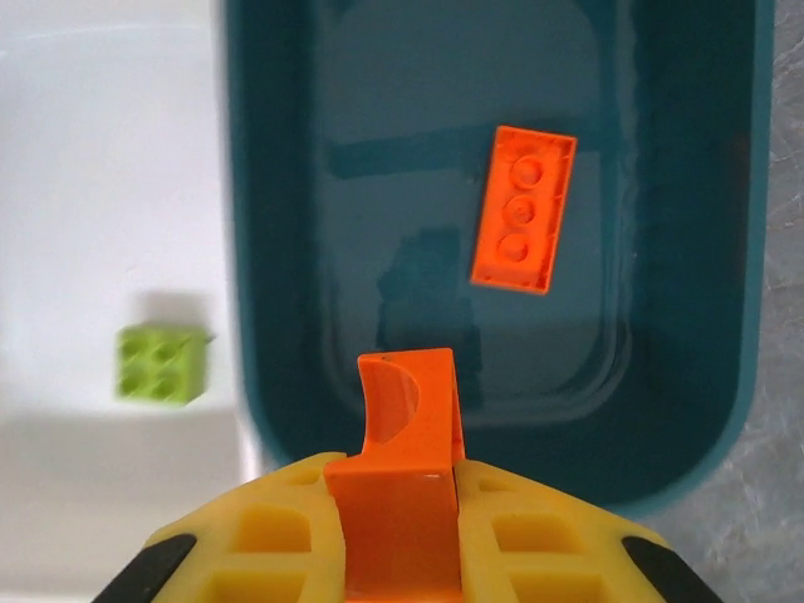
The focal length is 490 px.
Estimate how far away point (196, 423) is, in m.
0.234
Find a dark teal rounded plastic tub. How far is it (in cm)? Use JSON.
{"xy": [607, 388], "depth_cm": 21.6}
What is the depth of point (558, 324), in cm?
21.7
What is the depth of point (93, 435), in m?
0.238
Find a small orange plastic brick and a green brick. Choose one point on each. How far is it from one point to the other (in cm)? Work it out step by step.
Small orange plastic brick: pixel (532, 162), depth ≈ 20.3 cm
Green brick: pixel (160, 357), depth ≈ 21.0 cm
Offset across the image ≈ 17.8 cm
Depth offset = 21.0 - 20.3 = 0.7 cm
Straight-line distance = sqrt(offset across the image^2 + depth offset^2) = sqrt(17.8^2 + 0.7^2) = 17.8 cm
